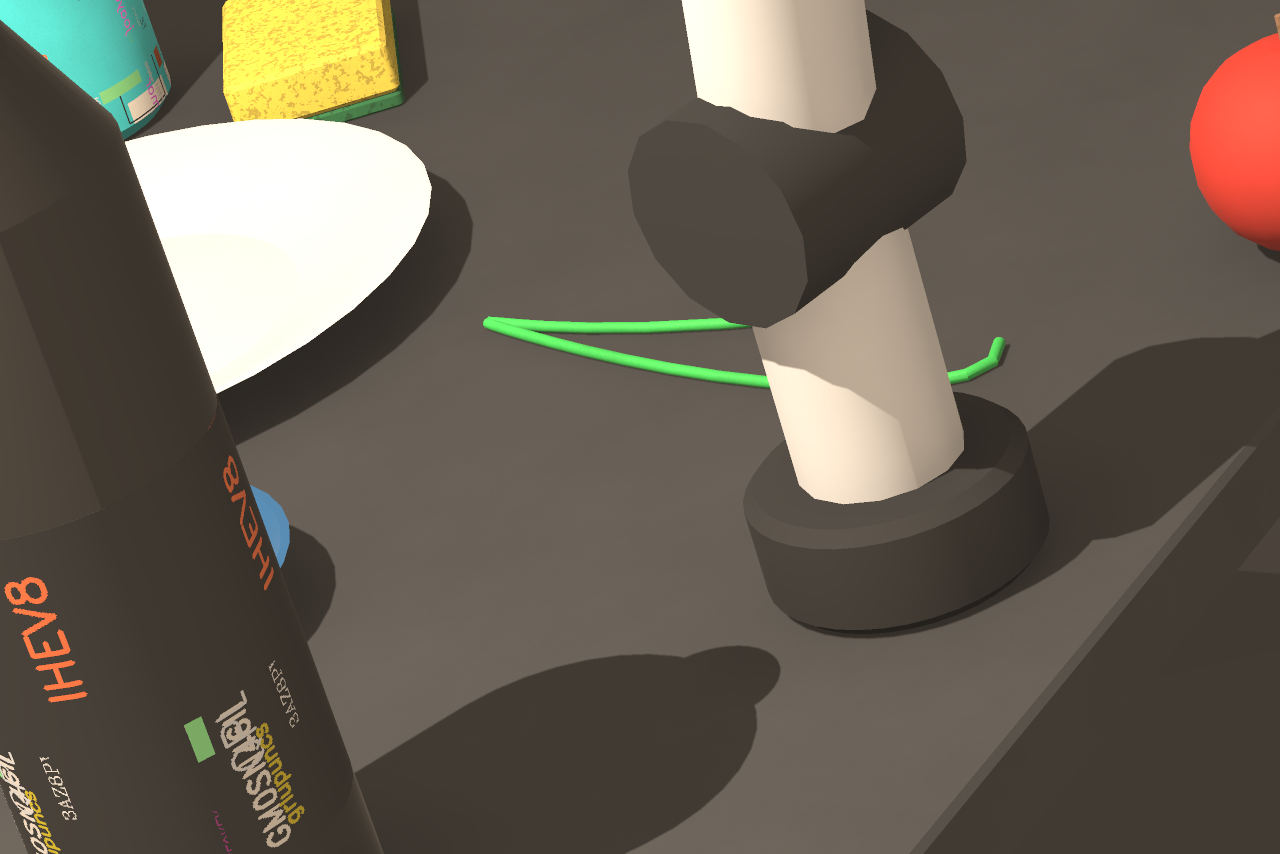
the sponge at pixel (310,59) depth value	5.4 feet
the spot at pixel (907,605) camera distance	3.9 feet
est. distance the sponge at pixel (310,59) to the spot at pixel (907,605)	1.8 feet
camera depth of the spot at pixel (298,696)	3.6 feet
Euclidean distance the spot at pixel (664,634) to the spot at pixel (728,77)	0.6 feet
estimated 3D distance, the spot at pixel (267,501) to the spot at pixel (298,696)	0.8 feet
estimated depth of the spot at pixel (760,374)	4.5 feet
